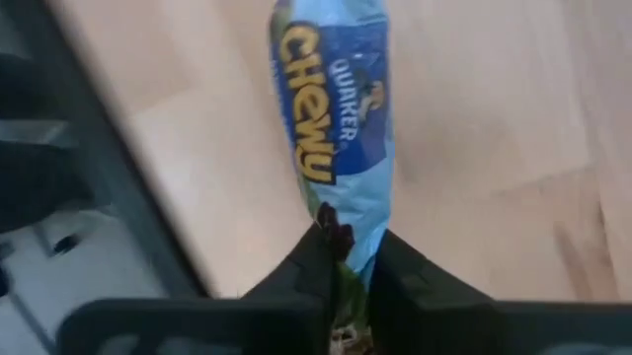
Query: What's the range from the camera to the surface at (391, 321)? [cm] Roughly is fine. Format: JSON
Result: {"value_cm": 7}
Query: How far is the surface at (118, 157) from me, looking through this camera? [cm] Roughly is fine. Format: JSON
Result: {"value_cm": 16}
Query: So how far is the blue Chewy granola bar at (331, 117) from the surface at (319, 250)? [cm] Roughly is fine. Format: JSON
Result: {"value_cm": 3}
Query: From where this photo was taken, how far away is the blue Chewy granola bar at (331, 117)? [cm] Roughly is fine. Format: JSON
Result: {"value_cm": 6}
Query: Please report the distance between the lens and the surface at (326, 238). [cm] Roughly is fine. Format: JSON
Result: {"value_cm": 7}
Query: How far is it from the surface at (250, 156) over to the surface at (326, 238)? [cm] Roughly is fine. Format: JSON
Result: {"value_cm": 8}
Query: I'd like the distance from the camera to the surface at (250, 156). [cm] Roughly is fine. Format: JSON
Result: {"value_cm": 14}
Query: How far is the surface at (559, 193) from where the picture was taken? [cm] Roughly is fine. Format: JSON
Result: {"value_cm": 12}
